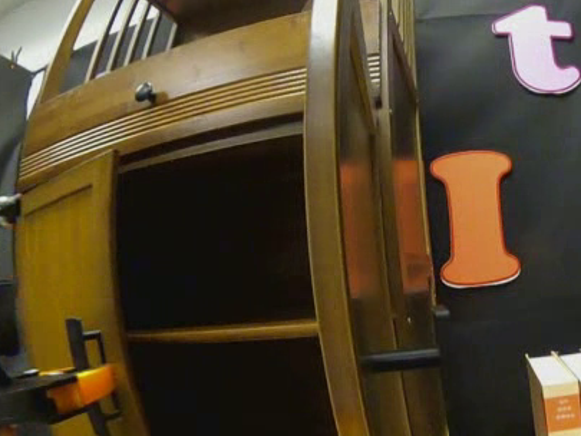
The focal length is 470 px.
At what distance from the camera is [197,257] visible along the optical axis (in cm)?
90.6

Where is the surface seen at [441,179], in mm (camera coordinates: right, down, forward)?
(311, -93, 928)

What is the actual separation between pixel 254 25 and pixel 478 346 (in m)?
0.789

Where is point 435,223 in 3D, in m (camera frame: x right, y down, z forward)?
(0.300, 0.011, 0.922)

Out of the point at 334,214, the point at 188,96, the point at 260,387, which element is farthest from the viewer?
the point at 260,387

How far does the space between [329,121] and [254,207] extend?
730 mm

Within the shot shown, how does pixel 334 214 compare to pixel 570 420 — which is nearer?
pixel 334 214

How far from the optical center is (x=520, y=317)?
32.80 inches

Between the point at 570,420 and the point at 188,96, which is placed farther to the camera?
the point at 188,96

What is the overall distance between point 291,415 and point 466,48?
976 mm

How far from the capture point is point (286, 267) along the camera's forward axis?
0.833 metres

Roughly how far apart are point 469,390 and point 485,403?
4.8cm

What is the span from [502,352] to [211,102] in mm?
769

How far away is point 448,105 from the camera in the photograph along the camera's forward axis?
3.158 ft

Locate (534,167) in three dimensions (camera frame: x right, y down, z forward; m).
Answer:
(0.505, -0.135, 0.873)

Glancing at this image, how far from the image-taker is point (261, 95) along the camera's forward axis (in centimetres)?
49.7

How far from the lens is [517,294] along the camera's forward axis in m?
0.843

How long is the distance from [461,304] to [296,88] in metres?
0.641

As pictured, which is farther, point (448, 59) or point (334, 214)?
point (448, 59)

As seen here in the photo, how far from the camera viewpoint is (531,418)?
78.6 cm

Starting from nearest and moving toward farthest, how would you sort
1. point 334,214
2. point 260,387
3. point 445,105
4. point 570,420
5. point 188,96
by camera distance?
point 334,214 < point 570,420 < point 188,96 < point 260,387 < point 445,105

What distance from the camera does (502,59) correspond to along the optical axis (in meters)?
0.940

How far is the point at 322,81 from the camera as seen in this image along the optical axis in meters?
0.156
